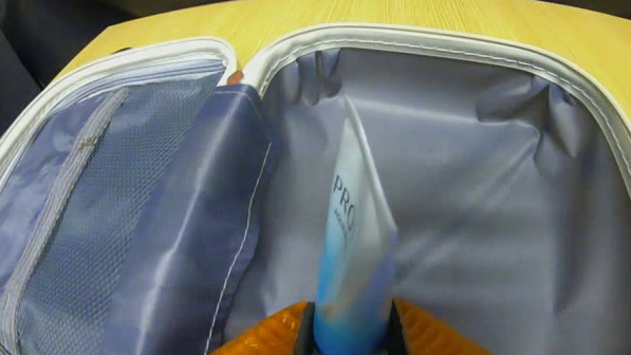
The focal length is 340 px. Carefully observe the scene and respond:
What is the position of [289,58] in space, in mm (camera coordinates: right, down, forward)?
(-17, -81, 191)

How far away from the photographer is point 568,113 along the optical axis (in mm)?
155

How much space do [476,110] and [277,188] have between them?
0.14 metres

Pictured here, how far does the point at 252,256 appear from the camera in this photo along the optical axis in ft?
0.49

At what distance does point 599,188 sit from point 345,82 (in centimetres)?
17.5

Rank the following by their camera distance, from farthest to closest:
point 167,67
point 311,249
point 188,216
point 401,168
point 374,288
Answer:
point 167,67, point 401,168, point 311,249, point 188,216, point 374,288

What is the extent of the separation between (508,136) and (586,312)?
136mm

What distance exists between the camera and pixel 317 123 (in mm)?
218

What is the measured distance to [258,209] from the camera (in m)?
0.16

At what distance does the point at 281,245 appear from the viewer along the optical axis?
17.0 centimetres

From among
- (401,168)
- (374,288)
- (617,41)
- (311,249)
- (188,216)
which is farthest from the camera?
(617,41)

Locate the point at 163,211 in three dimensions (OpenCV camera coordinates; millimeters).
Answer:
(-63, 16, 127)

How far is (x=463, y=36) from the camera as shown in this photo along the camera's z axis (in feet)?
0.57

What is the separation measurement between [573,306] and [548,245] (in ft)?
0.15

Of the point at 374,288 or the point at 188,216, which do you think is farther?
the point at 188,216

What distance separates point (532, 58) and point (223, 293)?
0.22 meters

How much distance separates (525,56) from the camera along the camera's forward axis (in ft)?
0.53

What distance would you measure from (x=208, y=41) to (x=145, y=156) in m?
0.10

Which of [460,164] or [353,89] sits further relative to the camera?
[353,89]

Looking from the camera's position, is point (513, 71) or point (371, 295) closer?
point (371, 295)

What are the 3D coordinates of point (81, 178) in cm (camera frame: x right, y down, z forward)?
(-15.2, 0.2, 17.9)

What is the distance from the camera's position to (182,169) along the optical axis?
0.455 ft

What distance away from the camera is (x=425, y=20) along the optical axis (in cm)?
31.0
